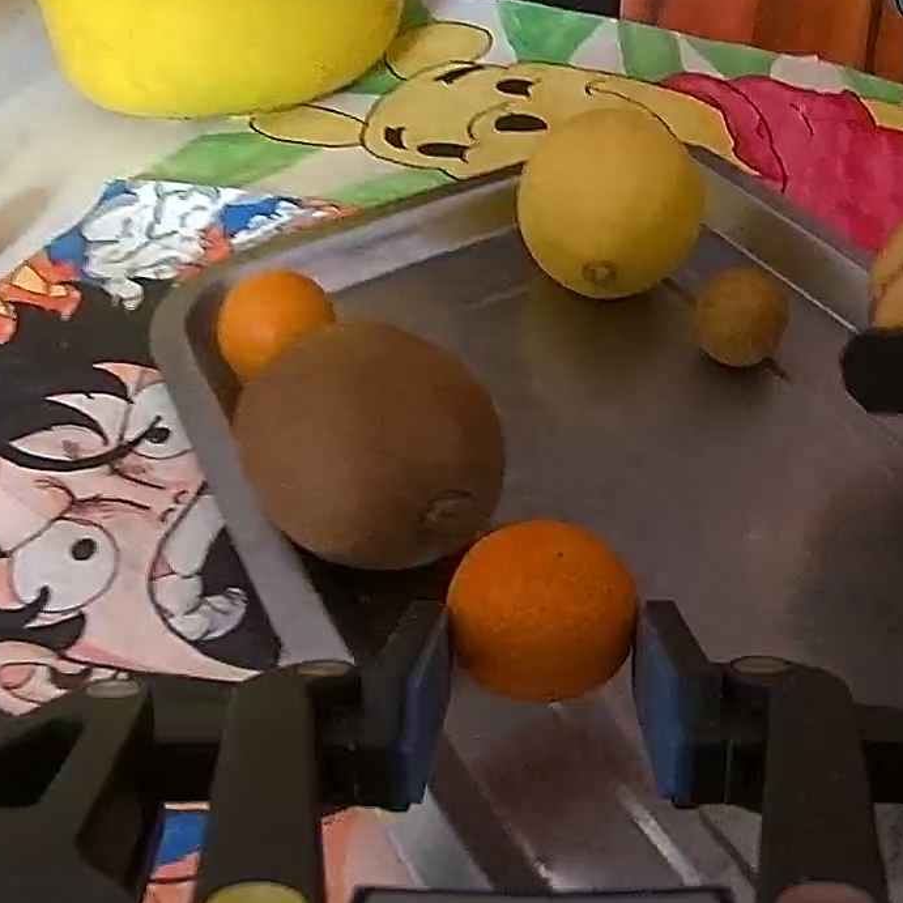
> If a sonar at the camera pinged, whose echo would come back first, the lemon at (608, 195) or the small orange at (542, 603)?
The small orange.
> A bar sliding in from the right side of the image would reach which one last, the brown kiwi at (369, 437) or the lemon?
The brown kiwi.
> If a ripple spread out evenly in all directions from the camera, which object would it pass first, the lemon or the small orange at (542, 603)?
The small orange.
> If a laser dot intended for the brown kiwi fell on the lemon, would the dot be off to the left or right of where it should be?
Right.
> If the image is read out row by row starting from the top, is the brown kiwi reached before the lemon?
No.
